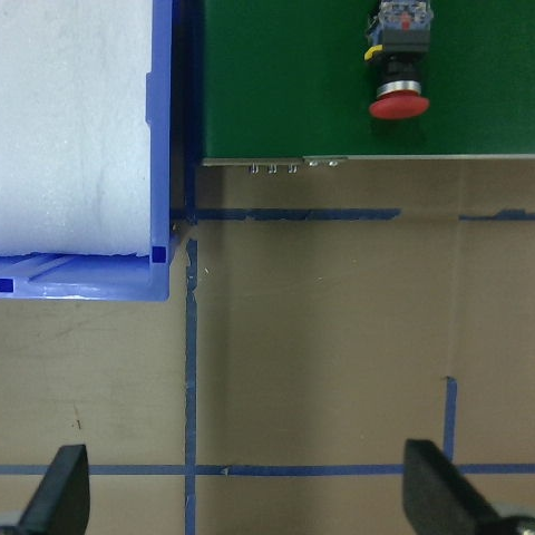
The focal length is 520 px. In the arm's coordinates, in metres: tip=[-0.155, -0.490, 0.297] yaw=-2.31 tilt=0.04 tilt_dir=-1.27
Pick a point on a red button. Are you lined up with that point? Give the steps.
Red button: at (400, 105)
Spot straight below the gripper: (211, 307)
Offset right in the image ≈ 0.132 m
Offset up in the image ≈ 0.152 m
Image right, in the arm's axes = (cos(yaw), sin(yaw)) = (cos(-2.31), sin(-2.31)) = (-0.674, -0.739)
Image up, in the arm's axes = (-sin(yaw), cos(yaw)) = (0.739, -0.674)
Move = offset right × image right + offset up × image up = 0.132 × (-0.674, -0.739) + 0.152 × (0.739, -0.674) = (0.023, -0.200) m
Target = tip + move = (-0.155, -0.490) + (0.023, -0.200) = (-0.132, -0.690) m
Length of the move = √(0.023² + (-0.200)²) = 0.201 m
Lined up (within 0.02 m)? 0.201 ≥ 0.02, so no
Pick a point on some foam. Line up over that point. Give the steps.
Foam: at (48, 73)
Spot straight below the gripper: (211, 307)
Offset right in the image ≈ -0.126 m
Offset up in the image ≈ 0.196 m
Image right, in the arm's axes = (cos(yaw), sin(yaw)) = (cos(-2.31), sin(-2.31)) = (-0.674, -0.739)
Image up, in the arm's axes = (-sin(yaw), cos(yaw)) = (0.739, -0.674)
Move = offset right × image right + offset up × image up = -0.126 × (-0.674, -0.739) + 0.196 × (0.739, -0.674) = (0.230, -0.039) m
Target = tip + move = (-0.155, -0.490) + (0.230, -0.039) = (0.075, -0.529) m
Length of the move = √(0.230² + (-0.039)²) = 0.233 m
Lined up already (within 0.02 m)? 0.233 ≥ 0.02, so no
